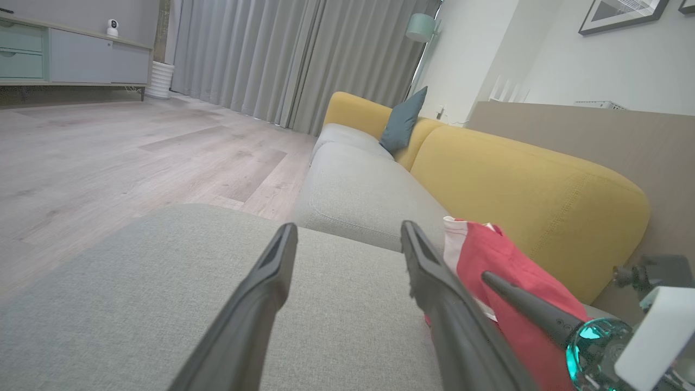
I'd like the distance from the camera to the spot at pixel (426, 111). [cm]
About 266.3 centimetres
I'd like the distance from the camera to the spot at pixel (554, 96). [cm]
About 147.4 centimetres
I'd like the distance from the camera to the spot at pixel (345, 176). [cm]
About 93.8 centimetres
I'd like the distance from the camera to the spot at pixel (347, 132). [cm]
About 220.6 centimetres
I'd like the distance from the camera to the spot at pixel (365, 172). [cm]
About 106.7 centimetres
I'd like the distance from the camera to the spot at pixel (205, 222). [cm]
About 42.4 centimetres
